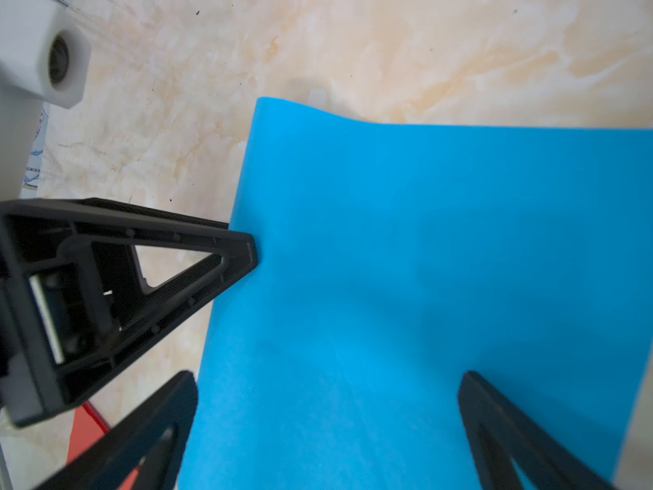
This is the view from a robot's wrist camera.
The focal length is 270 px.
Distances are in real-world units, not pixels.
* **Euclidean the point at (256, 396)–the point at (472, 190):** 14 cm
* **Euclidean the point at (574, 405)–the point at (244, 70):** 22 cm
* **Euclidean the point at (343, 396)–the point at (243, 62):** 20 cm
